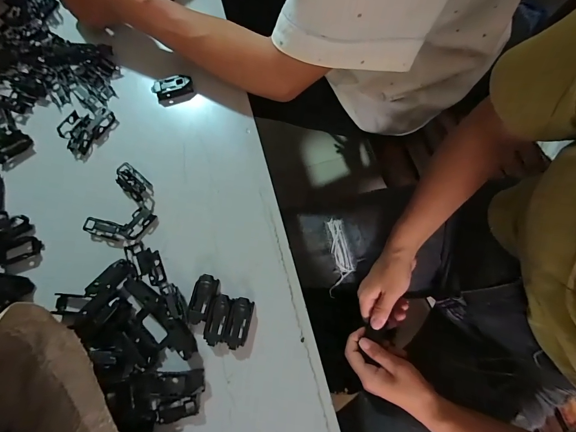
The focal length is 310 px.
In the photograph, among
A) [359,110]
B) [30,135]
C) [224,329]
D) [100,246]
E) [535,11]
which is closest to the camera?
[224,329]

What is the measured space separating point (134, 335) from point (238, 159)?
8.83 inches

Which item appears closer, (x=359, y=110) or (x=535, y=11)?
(x=359, y=110)

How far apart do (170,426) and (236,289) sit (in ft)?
0.468

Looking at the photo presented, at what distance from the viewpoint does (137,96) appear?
41.1 cm

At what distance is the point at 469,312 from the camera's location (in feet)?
1.353

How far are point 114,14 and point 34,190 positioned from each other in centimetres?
23.4

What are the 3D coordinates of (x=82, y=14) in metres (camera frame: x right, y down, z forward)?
(-0.266, -0.260, 0.409)

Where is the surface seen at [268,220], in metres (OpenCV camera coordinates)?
(-0.023, 0.006, 0.361)

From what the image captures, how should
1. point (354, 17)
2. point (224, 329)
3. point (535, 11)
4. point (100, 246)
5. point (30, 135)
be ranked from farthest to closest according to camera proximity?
1. point (535, 11)
2. point (30, 135)
3. point (100, 246)
4. point (224, 329)
5. point (354, 17)

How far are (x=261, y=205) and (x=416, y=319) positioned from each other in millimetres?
329

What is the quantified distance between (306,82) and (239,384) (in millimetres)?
340

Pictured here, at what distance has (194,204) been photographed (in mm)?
370

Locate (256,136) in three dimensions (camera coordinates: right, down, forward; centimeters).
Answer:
(-3.9, -9.7, 38.5)

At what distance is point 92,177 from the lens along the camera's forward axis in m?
0.382

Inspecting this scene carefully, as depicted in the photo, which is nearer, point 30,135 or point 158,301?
point 158,301

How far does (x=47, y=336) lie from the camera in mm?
271

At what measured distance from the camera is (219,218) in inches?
14.39

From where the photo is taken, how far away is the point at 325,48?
1.022 feet

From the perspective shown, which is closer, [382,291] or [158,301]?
[158,301]

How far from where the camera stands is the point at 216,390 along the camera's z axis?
31.4cm

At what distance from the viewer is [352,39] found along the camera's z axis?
300 mm

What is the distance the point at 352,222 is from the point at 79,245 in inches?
13.67
